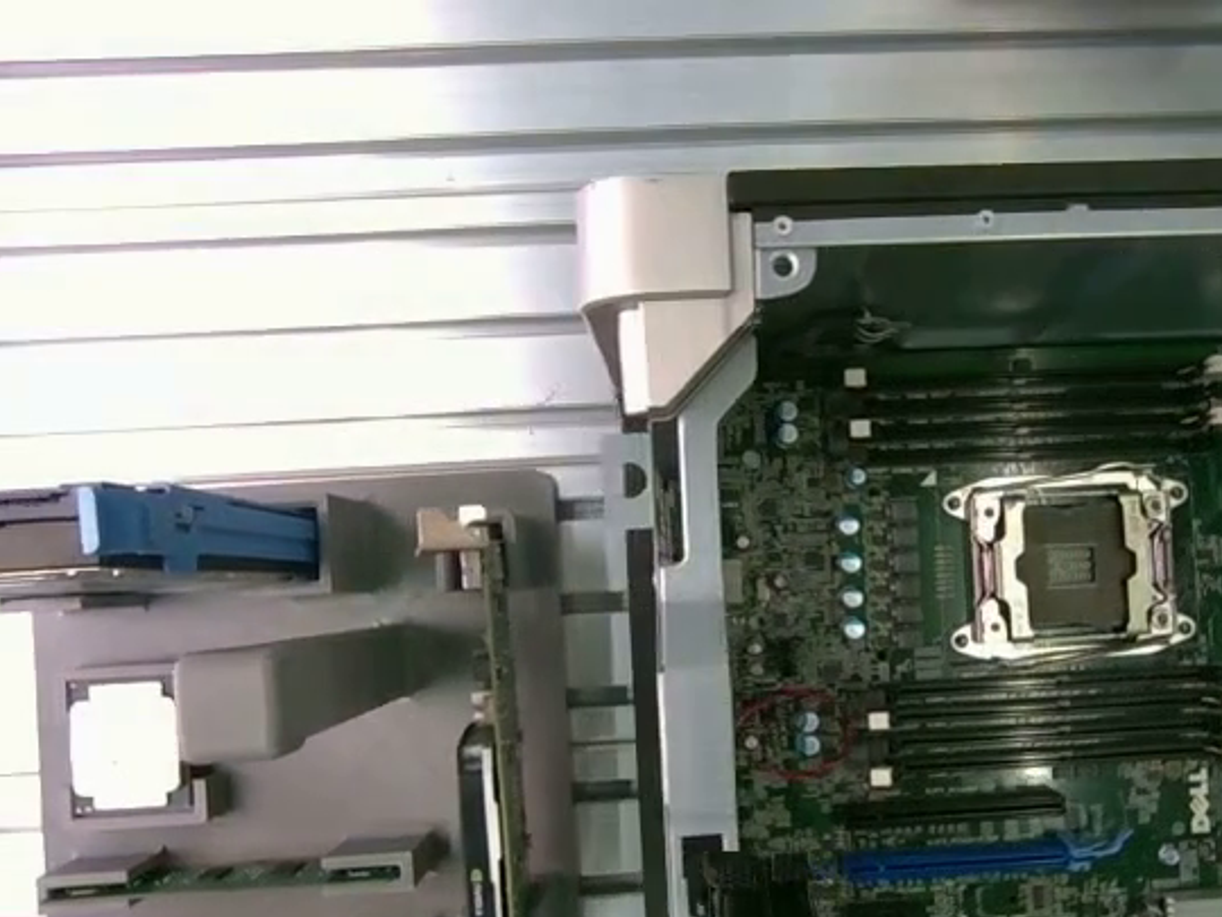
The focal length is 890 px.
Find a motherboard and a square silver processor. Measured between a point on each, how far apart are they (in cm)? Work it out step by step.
Motherboard: at (1026, 578), depth ≈ 36.1 cm
Square silver processor: at (1071, 549), depth ≈ 36.3 cm
Offset across the image ≈ 2.3 cm
Depth offset = 36.3 − 36.1 = 0.2 cm
Total distance = √(offset across the image² + depth offset²) = √(2.3² + 0.2²) = 2.3 cm
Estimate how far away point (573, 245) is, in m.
0.384
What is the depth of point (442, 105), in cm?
38.3
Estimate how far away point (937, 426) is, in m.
0.363
